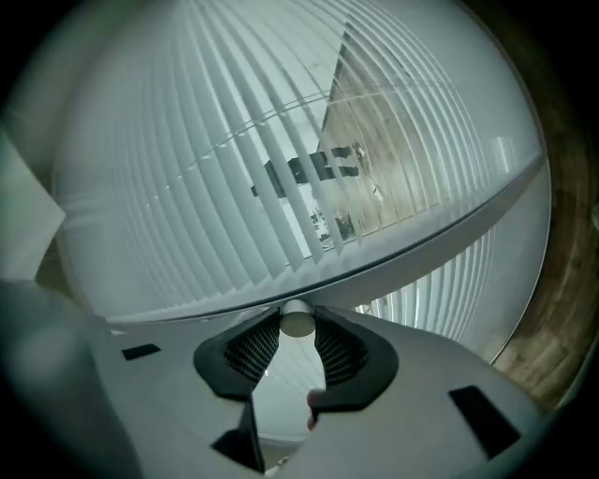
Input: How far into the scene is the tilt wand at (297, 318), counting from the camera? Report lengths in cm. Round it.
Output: Close to 11 centimetres.
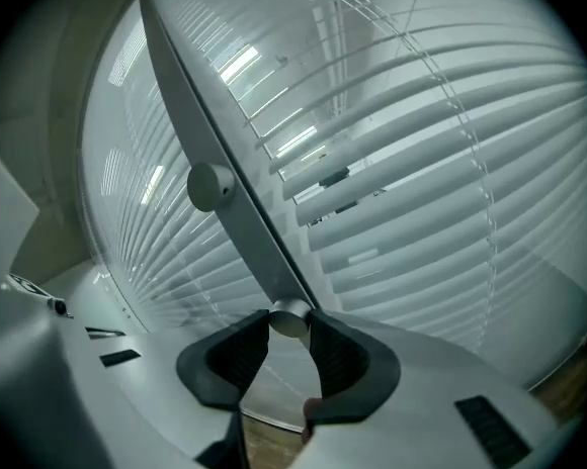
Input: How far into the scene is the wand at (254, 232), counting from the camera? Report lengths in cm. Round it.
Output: Close to 10 centimetres.
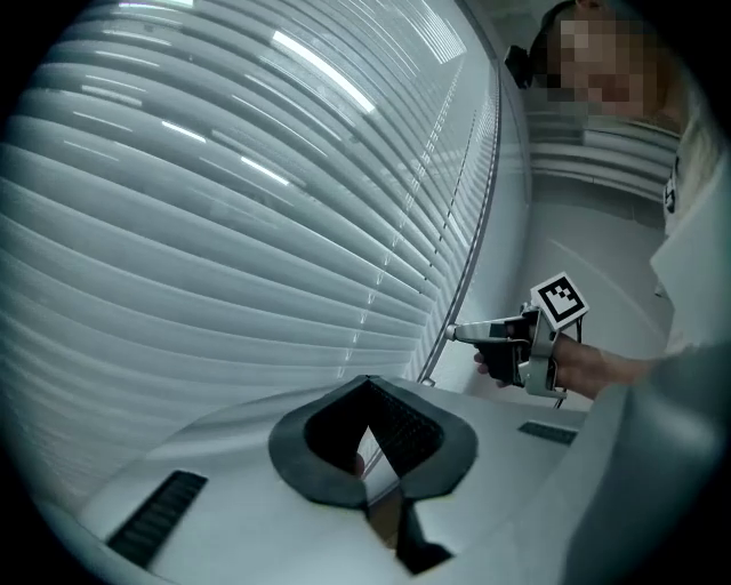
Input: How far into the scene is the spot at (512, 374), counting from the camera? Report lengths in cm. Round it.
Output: Close to 19 centimetres.
